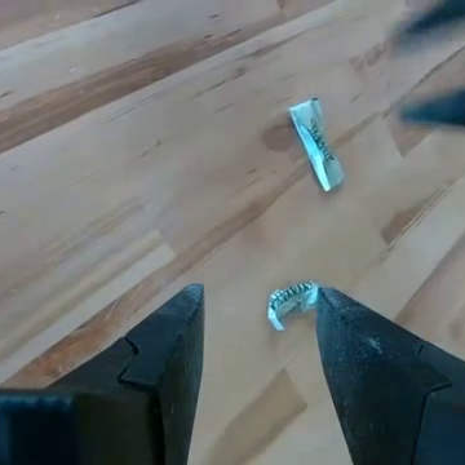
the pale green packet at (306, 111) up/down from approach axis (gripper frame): 3.8 centimeters up
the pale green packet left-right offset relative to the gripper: 4.3 centimeters right
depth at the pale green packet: 28.8 centimeters
